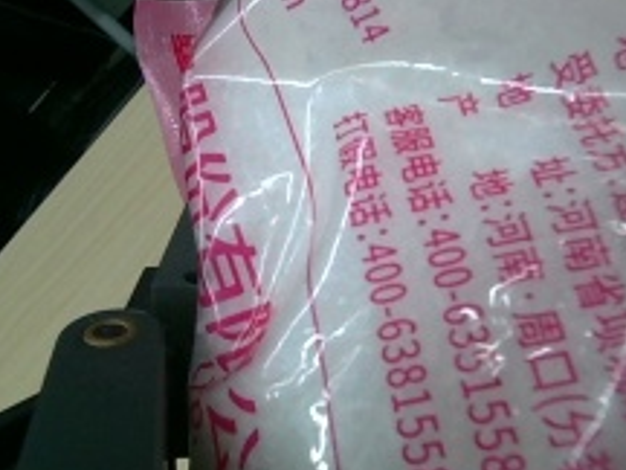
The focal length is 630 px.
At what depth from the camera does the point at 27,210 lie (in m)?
1.805

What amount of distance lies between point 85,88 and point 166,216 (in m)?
1.797

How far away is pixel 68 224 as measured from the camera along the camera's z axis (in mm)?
416

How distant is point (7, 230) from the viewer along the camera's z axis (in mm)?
1761

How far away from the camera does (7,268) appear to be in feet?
1.437

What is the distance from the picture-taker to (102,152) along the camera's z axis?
17.24 inches

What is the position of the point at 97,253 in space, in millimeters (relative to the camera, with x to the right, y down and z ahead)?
(-130, 11, 379)

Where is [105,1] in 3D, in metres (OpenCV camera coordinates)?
(-0.501, -0.564, 1.511)

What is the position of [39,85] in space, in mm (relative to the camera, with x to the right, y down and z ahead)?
(-834, -455, 1903)

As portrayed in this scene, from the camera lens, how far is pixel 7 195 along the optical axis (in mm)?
1773

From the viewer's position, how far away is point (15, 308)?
40.3 centimetres

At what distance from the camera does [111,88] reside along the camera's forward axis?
6.260 feet

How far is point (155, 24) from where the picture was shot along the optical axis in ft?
0.441
